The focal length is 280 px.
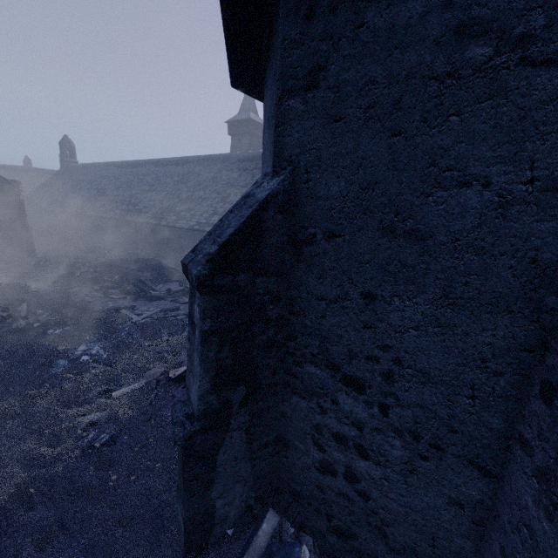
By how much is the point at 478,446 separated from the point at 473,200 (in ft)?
7.02

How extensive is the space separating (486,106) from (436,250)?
1085 mm

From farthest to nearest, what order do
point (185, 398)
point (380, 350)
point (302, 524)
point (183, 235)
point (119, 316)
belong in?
point (183, 235) > point (119, 316) > point (302, 524) > point (185, 398) > point (380, 350)

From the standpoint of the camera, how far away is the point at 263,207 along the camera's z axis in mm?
2861

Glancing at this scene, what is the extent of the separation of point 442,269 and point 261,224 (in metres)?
1.72

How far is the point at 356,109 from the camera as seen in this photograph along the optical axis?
253 centimetres

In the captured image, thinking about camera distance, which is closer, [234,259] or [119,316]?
[234,259]

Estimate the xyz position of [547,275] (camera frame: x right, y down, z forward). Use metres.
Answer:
(1.95, -0.03, 2.02)

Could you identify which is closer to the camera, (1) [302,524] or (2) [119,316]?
(1) [302,524]

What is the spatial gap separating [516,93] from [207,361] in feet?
11.1

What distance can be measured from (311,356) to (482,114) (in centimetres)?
269

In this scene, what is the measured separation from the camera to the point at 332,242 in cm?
288

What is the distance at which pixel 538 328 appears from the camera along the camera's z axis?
82.7 inches

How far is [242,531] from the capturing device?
154 inches

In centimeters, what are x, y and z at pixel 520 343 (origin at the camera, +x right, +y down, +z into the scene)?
(189, 50, 217)

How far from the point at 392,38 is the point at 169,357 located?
8429 mm

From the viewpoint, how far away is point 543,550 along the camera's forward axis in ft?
6.08

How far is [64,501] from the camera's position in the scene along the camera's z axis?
432cm

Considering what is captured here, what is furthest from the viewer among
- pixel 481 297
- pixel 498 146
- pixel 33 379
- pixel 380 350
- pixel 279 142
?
pixel 33 379

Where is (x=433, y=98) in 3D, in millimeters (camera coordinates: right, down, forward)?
(1219, -1425, 2197)

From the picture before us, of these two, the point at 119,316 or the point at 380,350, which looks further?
the point at 119,316

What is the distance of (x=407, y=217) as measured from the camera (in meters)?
2.46

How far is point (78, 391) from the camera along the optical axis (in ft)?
21.7
